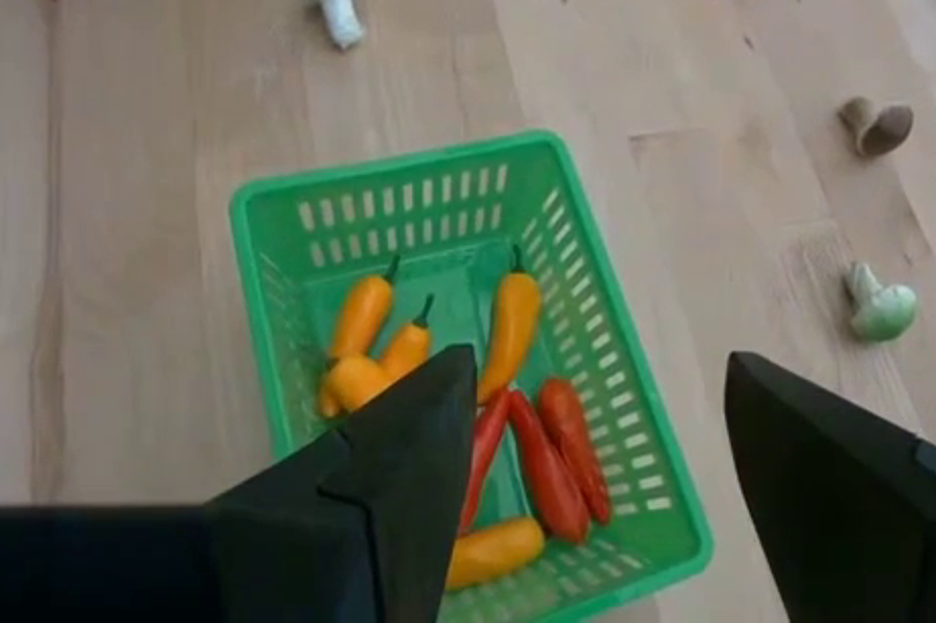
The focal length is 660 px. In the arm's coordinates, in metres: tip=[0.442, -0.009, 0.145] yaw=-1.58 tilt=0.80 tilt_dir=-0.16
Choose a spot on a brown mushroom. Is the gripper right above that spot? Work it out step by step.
Brown mushroom: at (878, 126)
Spot straight below the gripper: (516, 477)
Error right in the picture ≈ 0.171 m
Error up in the picture ≈ 0.165 m
Picture right, in the arm's axes = (cos(yaw), sin(yaw)) = (cos(-1.58), sin(-1.58)) = (-0.009, -1.000)
Picture up, in the arm's axes = (-sin(yaw), cos(yaw)) = (1.000, -0.009)
Move = error right × picture right + error up × picture up = 0.171 × (-0.009, -1.000) + 0.165 × (1.000, -0.009) = (0.163, -0.172) m
Target = tip + move = (0.442, -0.009) + (0.163, -0.172) = (0.605, -0.181) m
Distance to move = √(0.163² + (-0.172)²) = 0.237 m
Lined up (within 0.02 m)? 0.237 ≥ 0.02, so no
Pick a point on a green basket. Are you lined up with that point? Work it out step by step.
Green basket: at (445, 205)
Spot straight below the gripper: (516, 477)
Error right in the picture ≈ -0.033 m
Error up in the picture ≈ 0.093 m
Picture right, in the arm's axes = (cos(yaw), sin(yaw)) = (cos(-1.58), sin(-1.58)) = (-0.009, -1.000)
Picture up, in the arm's axes = (-sin(yaw), cos(yaw)) = (1.000, -0.009)
Move = error right × picture right + error up × picture up = -0.033 × (-0.009, -1.000) + 0.093 × (1.000, -0.009) = (0.093, 0.032) m
Target = tip + move = (0.442, -0.009) + (0.093, 0.032) = (0.535, 0.023) m
Distance to move = √(0.093² + 0.032²) = 0.098 m
Lined up (within 0.02 m)? 0.098 ≥ 0.02, so no
